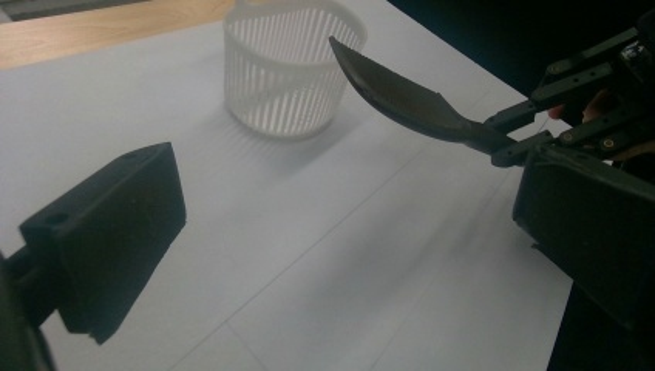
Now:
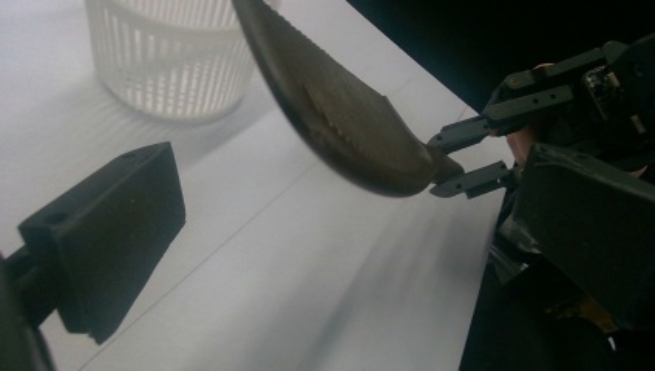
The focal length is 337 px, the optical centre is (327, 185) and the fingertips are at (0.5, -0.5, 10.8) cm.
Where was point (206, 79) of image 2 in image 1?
[303, 103]
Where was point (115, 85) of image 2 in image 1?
[238, 112]
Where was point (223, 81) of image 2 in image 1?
[316, 103]
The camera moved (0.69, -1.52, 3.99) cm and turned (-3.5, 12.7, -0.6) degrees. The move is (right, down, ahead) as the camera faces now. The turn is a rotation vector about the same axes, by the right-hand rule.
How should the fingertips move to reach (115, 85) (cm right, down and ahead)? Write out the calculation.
Same point in image 1: (238, 112)
Lens distortion: small, but the point shifts too little to triangulate reliably
Depth ≈ 24.8 cm
Right of the camera ≈ -15.8 cm
Down from the camera ≈ -7.5 cm
Offset = (right, down, depth) − fingertips = (-15.8, -7.5, 24.8) − (0.5, -0.5, 10.8) = (-16.3, -7.0, 14.0) cm
Would the fingertips close on that exact spot? no
